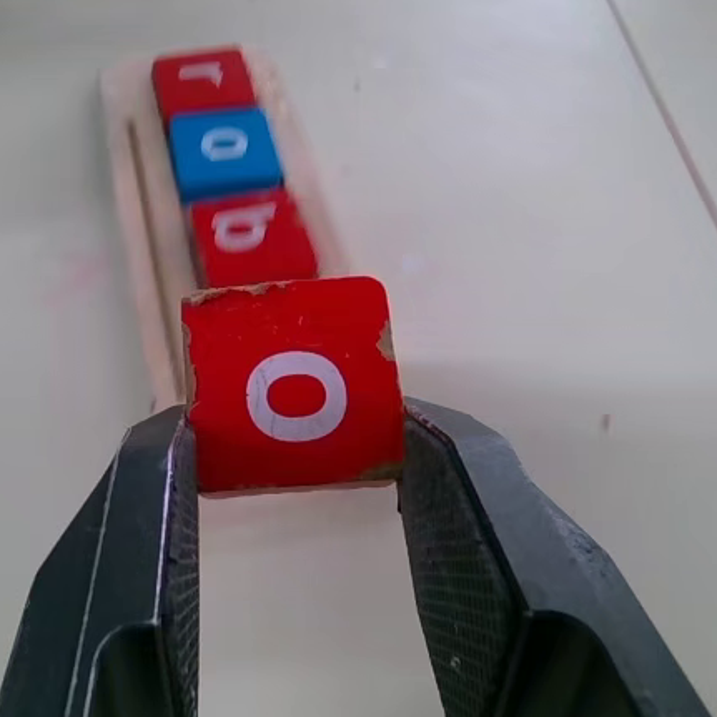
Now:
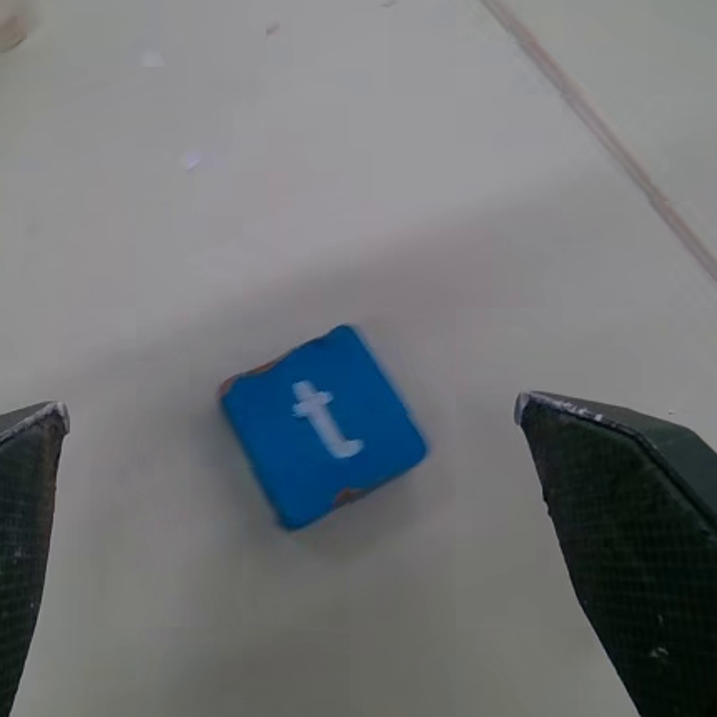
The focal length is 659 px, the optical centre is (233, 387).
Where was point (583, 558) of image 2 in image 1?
on the gripper
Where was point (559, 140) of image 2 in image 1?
out of view
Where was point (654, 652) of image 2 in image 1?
on the gripper
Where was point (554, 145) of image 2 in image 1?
out of view
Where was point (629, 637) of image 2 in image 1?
on the gripper
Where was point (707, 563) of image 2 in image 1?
on the gripper
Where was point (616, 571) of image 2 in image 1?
on the gripper
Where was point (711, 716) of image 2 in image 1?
on the gripper
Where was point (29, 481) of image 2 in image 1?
on the gripper
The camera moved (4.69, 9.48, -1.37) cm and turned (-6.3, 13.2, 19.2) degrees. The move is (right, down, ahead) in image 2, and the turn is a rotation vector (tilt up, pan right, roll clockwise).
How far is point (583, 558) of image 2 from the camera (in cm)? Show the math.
In image 1: it moves with the camera, so can't triangulate
Estimated depth ≈ 8.5 cm
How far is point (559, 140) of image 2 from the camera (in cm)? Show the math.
In image 1: out of view, so can't triangulate
Estimated depth ≈ 17.0 cm
